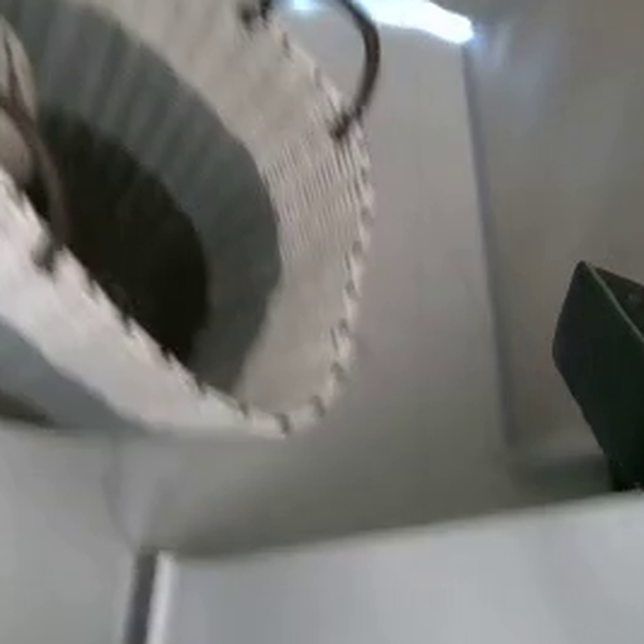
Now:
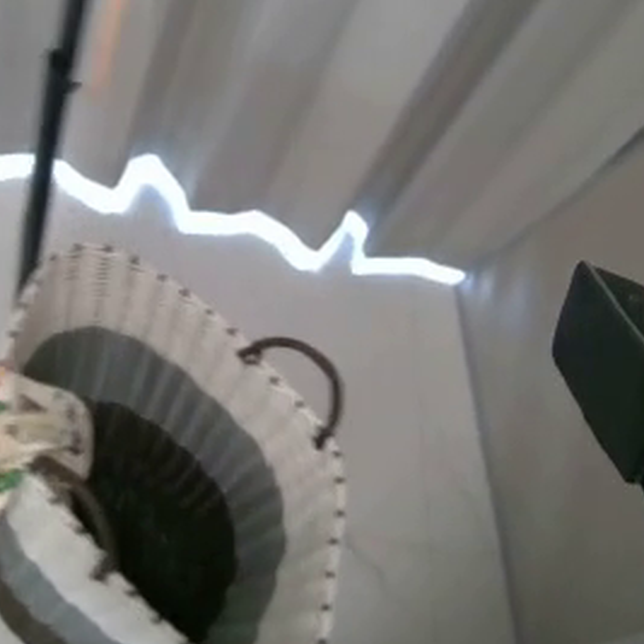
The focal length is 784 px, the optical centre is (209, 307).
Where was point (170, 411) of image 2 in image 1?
[133, 116]
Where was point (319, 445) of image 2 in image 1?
[339, 138]
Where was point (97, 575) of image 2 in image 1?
[42, 261]
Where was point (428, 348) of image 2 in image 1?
[429, 107]
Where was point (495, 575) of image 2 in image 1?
[485, 359]
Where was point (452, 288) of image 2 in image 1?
[459, 48]
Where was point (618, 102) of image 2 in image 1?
out of view
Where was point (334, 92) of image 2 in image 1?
out of view
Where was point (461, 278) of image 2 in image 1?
[470, 36]
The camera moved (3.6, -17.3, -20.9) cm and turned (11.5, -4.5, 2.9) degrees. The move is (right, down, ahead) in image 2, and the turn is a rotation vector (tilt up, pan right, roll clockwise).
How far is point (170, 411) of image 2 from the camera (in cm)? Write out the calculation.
In image 1: (133, 116)
Lens distortion: small
Without the rotation = (133, 116) rotated by (-11.5, 4.5, -2.9) degrees = (191, 280)
Shift in y = 280 - 411 = -131 px
Pixels from centre = 280 - 307 = -27 px
Depth = (focal length * move down - pixels from centre * move ahead) / shift = (784 * (-17.3) - (-27) * (-20.9)) / (-131) = (-13563.2 - 564.3) / (-131) = -14127.5 / (-131) = 107.8 cm
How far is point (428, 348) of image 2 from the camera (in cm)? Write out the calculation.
In image 1: (429, 107)
Lens distortion: small
Without the rotation = (429, 107) rotated by (-11.5, 4.5, -2.9) degrees = (483, 253)
Shift in y = 253 - 348 = -95 px
Pixels from centre = 253 - 307 = -54 px
Depth = (focal length * move down - pixels from centre * move ahead) / shift = (784 * (-17.3) - (-54) * (-20.9)) / (-95) = (-13563.2 - 1128.6) / (-95) = -14691.8 / (-95) = 154.7 cm
